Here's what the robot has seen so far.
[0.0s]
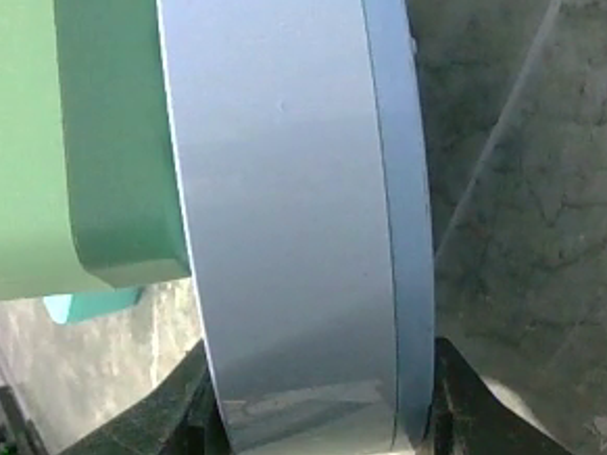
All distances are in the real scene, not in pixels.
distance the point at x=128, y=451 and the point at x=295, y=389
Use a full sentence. The direct distance between the point at x=128, y=451 and the point at x=295, y=389 works out to 21 millimeters.
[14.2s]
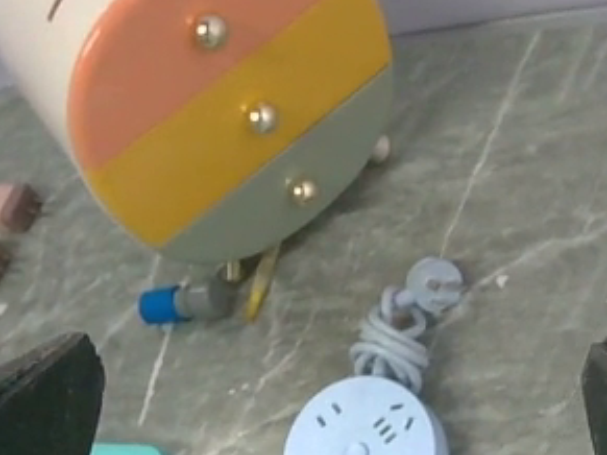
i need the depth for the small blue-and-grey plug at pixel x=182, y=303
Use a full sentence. The estimated depth of the small blue-and-grey plug at pixel x=182, y=303 from the camera is 631 millimeters.
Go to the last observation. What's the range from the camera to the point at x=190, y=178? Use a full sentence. The depth of the point at x=190, y=178 is 553 millimeters.
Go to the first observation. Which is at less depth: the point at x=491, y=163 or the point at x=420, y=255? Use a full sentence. Weighing the point at x=491, y=163 against the point at x=420, y=255 for camera distance, the nearer is the point at x=420, y=255.
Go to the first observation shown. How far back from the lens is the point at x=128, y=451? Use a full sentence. The point at x=128, y=451 lies at roughly 97 millimeters from the camera.
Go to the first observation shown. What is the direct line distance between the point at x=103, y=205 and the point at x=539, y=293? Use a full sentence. The estimated distance from the point at x=539, y=293 to the point at x=103, y=205 is 76 millimeters.
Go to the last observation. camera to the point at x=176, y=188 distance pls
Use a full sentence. The camera depth at the point at x=176, y=188 is 553 millimeters.
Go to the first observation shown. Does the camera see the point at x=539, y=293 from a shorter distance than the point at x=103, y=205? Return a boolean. False
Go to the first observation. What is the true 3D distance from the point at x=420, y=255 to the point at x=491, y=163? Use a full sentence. distance from the point at x=420, y=255 to the point at x=491, y=163 is roughly 58 millimeters
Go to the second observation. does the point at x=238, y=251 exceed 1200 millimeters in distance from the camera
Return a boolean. False
